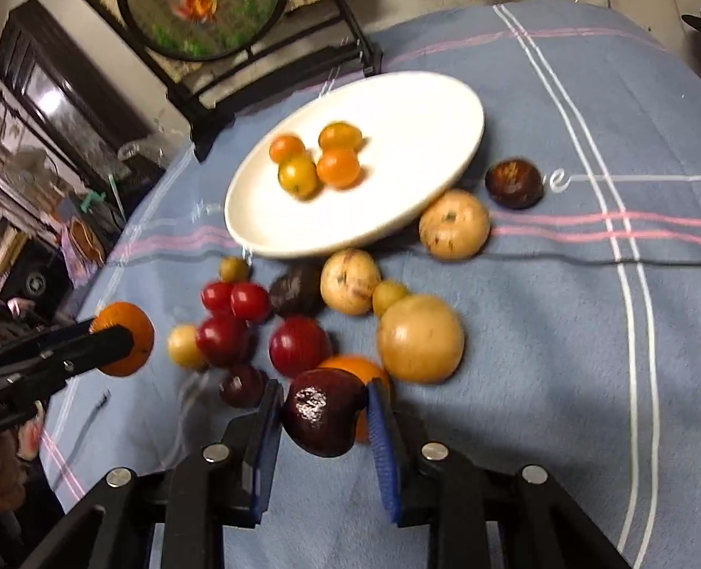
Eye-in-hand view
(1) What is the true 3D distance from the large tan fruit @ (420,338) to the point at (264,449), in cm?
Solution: 9.7 cm.
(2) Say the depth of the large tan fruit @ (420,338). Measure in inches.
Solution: 6.2 in.
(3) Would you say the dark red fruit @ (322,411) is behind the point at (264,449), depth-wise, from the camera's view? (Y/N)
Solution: Y.
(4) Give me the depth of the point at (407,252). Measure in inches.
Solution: 8.9 in.
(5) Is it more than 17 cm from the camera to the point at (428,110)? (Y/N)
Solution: Y.
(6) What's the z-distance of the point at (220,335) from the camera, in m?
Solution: 0.221 m.
